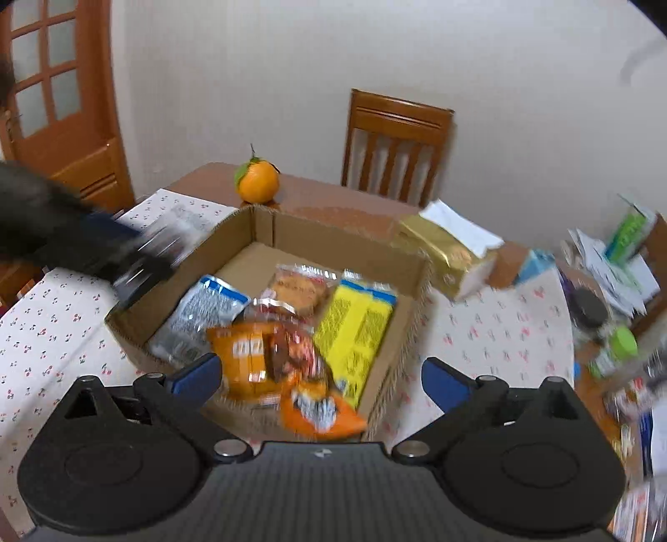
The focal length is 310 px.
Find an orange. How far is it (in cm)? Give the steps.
Position in the image: (257, 184)
Endpoints: (242, 197), (272, 164)
Size in pixels = √((272 − 242)² + (197 − 164)²) = 45 px
True size ≈ 7.9 cm
Distance from the camera = focal length × true size ÷ size in pixels = 310 × 7.9 ÷ 45 = 54.4 cm
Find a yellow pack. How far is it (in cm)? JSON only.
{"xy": [359, 325], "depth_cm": 31.7}
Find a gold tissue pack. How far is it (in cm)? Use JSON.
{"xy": [452, 254], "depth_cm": 37.9}
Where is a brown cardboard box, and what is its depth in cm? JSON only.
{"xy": [259, 227], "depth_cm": 42.3}
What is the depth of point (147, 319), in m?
0.293
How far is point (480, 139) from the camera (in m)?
0.954
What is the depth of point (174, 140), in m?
1.509
